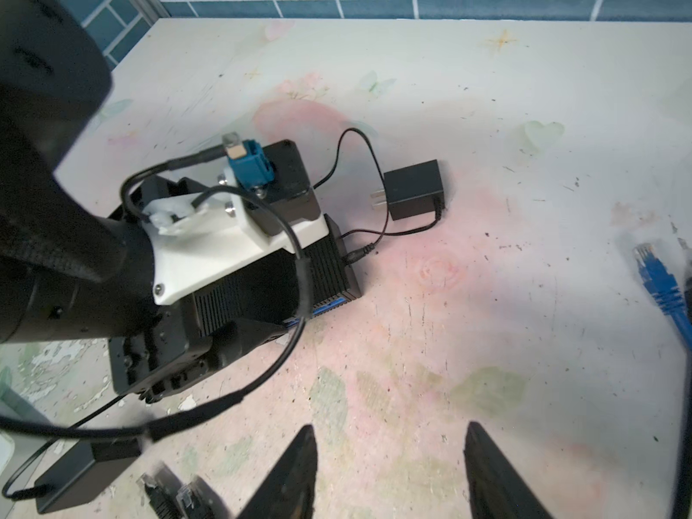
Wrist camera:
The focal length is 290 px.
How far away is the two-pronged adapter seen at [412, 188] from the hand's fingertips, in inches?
7.6 inches from the fingertips.

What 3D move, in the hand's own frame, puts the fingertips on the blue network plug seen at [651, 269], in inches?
Should be 6.8 inches to the right, 0.2 inches up and 4.1 inches forward.

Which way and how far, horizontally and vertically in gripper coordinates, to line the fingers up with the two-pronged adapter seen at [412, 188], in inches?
The in-plane displacement from the gripper axis to the two-pronged adapter seen at [412, 188] amounts to 1.0 inches to the right and 1.4 inches up.

